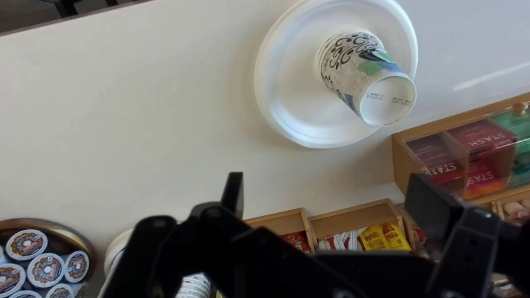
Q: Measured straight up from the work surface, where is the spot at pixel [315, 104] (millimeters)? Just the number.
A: 0
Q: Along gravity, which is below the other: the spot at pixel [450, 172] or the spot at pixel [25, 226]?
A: spot at pixel [25, 226]
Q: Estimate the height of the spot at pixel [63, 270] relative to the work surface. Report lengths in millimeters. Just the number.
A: 82
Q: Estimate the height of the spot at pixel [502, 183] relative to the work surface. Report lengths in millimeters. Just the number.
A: 102
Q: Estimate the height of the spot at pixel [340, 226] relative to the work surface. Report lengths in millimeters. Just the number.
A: 37
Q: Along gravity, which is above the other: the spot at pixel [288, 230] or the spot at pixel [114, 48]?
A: spot at pixel [288, 230]
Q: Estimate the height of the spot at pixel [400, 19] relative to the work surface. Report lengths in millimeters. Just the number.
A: 20
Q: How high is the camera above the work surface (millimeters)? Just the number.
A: 405
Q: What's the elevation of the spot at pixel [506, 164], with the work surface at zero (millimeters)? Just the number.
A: 102
